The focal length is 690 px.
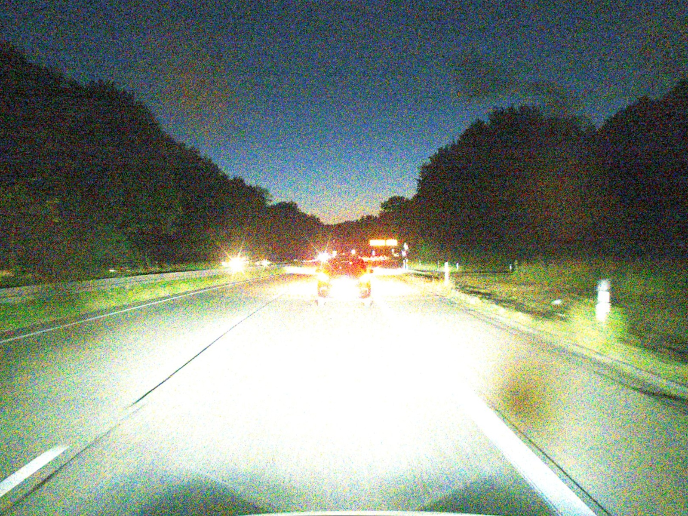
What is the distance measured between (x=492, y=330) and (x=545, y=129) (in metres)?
65.2

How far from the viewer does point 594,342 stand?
1198 cm

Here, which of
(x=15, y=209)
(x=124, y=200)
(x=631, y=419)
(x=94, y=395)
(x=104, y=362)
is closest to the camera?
(x=631, y=419)

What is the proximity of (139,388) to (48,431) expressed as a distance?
6.47ft

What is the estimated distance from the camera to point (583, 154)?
241 ft

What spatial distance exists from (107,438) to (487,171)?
73.6m

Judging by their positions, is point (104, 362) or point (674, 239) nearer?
point (104, 362)

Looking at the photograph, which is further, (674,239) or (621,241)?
(621,241)

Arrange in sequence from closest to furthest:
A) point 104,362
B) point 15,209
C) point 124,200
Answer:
point 104,362 < point 15,209 < point 124,200

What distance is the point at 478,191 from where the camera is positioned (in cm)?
7910

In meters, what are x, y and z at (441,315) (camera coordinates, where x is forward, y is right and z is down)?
(19.08, 2.67, 1.50)

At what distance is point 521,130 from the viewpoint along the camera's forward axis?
75543 mm

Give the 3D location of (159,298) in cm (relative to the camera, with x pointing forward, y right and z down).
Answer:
(2500, -665, 140)

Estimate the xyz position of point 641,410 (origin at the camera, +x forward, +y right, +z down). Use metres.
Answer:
(7.34, 3.13, 1.53)

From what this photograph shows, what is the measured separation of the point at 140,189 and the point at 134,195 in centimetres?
211

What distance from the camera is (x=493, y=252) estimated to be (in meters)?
76.7

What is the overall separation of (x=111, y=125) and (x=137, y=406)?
228ft

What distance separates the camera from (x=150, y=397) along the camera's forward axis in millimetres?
7649

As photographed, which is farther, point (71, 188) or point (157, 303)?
point (71, 188)

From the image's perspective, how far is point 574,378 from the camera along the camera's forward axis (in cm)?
928

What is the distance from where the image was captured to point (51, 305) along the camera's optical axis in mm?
17115

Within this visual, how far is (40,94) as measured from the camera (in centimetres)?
5163

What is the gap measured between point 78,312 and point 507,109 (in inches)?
2733
